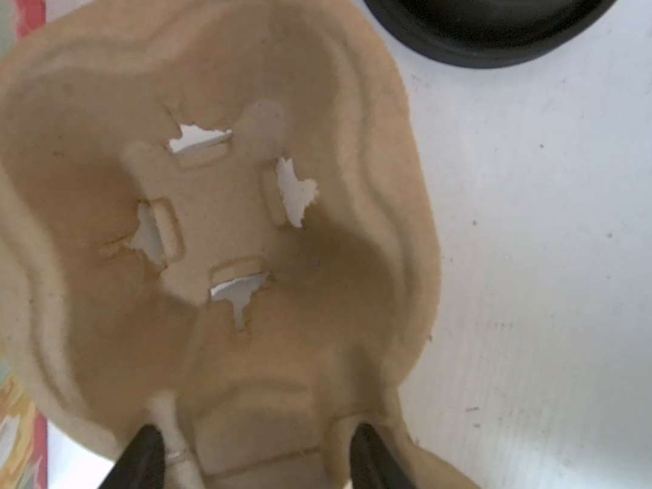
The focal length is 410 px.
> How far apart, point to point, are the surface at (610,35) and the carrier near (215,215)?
They're about 13.6 cm apart.
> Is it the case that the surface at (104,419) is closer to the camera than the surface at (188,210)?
Yes.
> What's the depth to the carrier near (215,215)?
13.1 cm from the camera.
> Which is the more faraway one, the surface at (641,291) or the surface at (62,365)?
The surface at (641,291), I'd say.
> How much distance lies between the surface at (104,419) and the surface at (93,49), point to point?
Roughly 8.3 cm in a straight line.
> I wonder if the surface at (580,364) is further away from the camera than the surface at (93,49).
Yes.
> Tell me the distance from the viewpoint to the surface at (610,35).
It's roughly 14.2 cm from the lens.
